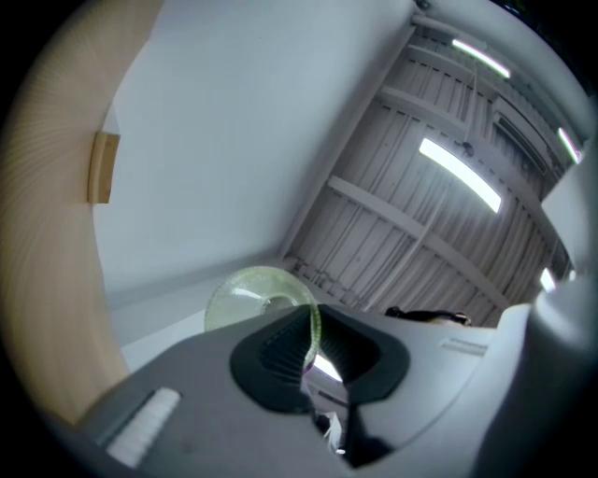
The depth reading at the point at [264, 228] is 1.36 meters.
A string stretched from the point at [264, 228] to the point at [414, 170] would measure 1.99 meters.
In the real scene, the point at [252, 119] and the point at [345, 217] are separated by 1.56 meters, point to point.
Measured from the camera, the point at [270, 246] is 1.64 meters away.
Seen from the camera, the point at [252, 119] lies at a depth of 0.65 meters.
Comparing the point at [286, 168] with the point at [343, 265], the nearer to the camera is the point at [286, 168].
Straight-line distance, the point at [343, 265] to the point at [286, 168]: 1.47 meters.
